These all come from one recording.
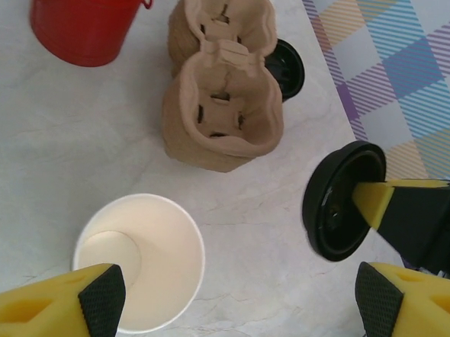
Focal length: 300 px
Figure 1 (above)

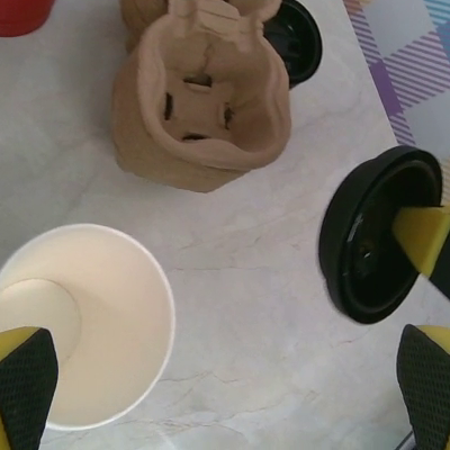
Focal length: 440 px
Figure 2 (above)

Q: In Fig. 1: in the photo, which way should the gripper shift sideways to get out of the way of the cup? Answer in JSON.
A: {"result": "right"}
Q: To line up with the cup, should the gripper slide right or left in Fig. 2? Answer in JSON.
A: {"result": "left"}
